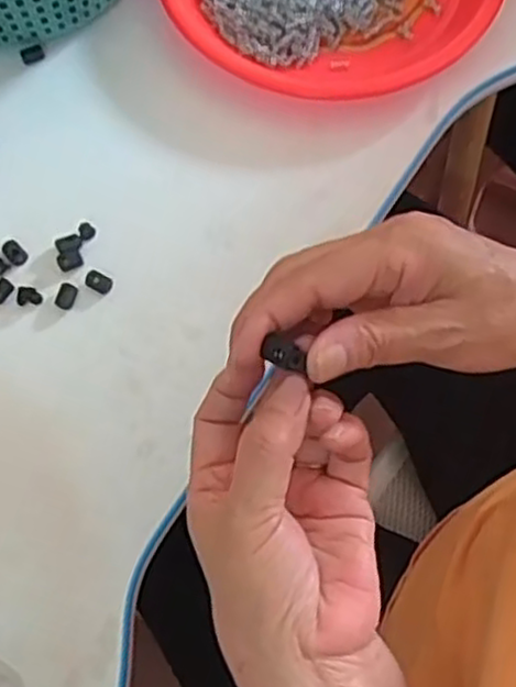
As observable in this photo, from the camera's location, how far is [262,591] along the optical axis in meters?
0.268

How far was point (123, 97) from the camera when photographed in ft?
1.700

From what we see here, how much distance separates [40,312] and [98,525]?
0.444ft

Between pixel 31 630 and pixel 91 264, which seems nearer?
pixel 31 630

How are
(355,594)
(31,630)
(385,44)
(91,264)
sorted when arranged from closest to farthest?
(355,594) < (31,630) < (91,264) < (385,44)

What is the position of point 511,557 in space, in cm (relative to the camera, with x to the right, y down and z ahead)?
(11.3, 9.6, 32.9)

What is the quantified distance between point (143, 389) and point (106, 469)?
52mm

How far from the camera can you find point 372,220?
494mm

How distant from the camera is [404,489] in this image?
0.615 meters

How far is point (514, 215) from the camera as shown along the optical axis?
3.878 feet

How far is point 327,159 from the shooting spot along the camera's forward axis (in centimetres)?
49.7

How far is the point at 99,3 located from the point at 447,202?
522mm

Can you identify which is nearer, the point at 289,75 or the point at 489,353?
the point at 489,353

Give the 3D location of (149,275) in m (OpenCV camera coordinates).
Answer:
(-0.066, -0.039, 0.479)

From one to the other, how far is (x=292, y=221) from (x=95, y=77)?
165mm

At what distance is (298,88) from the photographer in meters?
0.501

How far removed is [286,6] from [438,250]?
30.6 centimetres

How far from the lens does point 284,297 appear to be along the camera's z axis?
0.949 ft

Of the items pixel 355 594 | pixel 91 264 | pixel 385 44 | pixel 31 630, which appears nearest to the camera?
pixel 355 594

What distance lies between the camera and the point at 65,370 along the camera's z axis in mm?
468

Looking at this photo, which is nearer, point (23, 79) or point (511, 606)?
point (511, 606)

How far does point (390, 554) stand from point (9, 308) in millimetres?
318

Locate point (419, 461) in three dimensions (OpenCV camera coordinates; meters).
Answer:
(0.132, 0.097, 0.612)
